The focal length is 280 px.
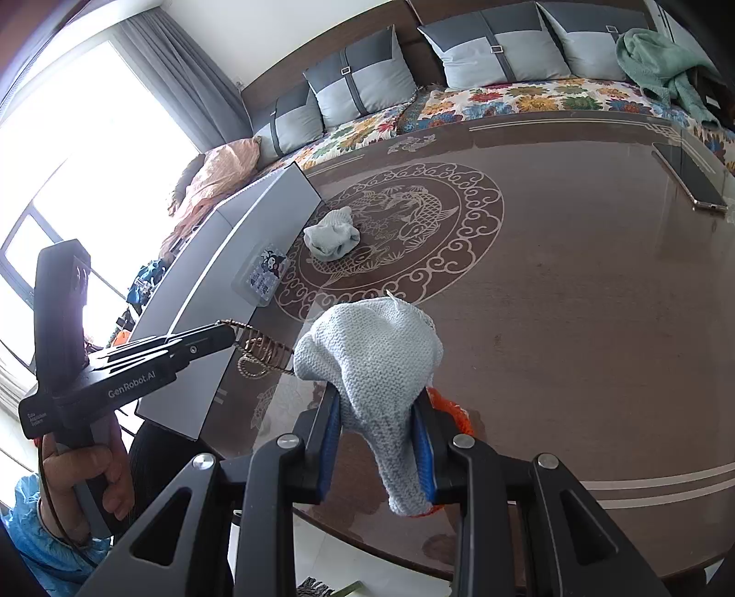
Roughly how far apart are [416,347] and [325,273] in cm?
29.4

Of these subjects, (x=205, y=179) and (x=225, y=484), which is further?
(x=205, y=179)

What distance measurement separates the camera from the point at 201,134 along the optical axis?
1.42 m

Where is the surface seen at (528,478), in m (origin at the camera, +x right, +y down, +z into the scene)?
(0.044, 0.046, 0.061)

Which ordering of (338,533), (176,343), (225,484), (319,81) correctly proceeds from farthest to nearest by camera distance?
(319,81), (338,533), (176,343), (225,484)

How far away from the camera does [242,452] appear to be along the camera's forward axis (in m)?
0.27

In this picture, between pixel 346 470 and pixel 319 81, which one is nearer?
pixel 346 470

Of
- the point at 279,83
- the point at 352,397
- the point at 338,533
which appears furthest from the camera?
the point at 279,83

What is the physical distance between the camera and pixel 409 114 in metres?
0.85

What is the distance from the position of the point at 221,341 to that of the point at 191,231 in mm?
1374

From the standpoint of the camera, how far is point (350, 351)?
0.332ft

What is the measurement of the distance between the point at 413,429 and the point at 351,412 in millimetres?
24

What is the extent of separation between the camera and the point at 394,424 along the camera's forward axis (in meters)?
0.09

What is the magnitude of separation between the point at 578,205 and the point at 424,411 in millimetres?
308

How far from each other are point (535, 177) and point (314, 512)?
45.4 cm

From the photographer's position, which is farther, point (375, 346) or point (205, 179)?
point (205, 179)

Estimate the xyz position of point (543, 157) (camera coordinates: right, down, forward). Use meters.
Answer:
(0.251, -0.232, 0.312)

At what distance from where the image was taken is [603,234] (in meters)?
0.21

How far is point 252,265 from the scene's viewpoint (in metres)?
0.38

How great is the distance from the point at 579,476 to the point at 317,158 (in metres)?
1.25

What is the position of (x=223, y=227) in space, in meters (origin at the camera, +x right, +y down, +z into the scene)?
(-0.399, -0.236, 0.652)

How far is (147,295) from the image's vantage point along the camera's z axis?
0.85 metres

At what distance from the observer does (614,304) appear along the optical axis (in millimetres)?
172
